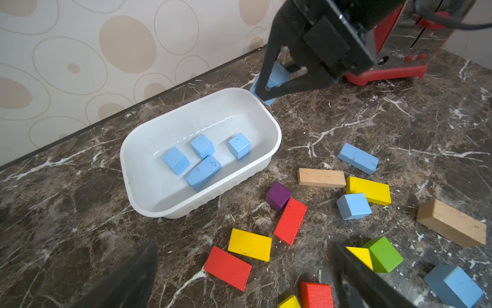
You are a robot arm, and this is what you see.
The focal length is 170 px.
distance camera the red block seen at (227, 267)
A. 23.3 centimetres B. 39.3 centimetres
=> A
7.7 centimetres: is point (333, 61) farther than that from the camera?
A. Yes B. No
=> A
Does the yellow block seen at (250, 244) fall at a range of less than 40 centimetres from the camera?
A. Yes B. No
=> A
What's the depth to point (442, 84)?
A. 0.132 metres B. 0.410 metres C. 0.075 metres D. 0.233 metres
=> B
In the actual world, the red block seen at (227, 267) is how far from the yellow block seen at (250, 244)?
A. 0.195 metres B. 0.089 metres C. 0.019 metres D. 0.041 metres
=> D
